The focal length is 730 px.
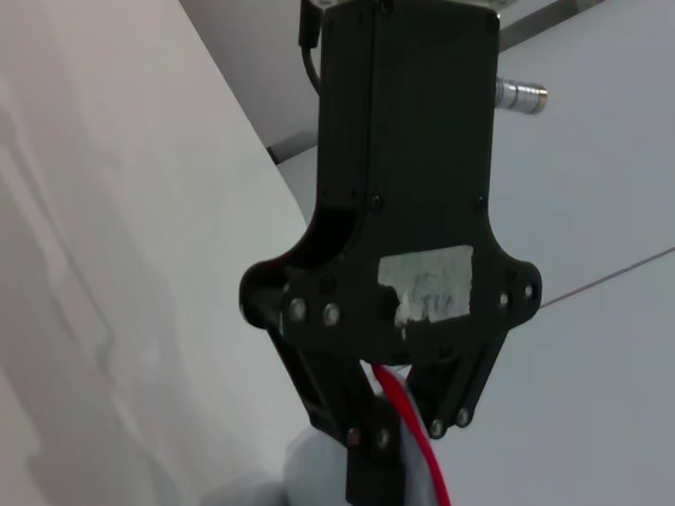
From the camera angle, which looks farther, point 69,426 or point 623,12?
point 623,12

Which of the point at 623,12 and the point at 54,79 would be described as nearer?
the point at 54,79

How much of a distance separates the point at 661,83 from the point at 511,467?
0.47 m

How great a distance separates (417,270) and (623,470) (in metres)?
0.50

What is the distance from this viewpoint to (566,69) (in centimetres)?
89.5

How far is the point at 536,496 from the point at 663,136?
0.41 metres

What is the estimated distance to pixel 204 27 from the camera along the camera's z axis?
84.0cm

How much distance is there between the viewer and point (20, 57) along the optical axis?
336mm

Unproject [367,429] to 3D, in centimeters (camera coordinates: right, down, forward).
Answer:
(1.0, 5.7, 23.6)

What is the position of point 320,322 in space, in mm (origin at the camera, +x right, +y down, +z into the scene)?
(-5, 19, 200)

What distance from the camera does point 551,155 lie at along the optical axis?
0.83 m

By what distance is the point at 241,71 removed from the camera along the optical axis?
894mm

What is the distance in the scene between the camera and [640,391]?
2.149 feet

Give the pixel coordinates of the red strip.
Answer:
[433, 466]

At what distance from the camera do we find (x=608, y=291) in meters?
0.71

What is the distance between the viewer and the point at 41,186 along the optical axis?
0.992 ft

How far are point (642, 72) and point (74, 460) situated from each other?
797 mm

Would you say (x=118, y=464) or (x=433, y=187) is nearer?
(x=433, y=187)
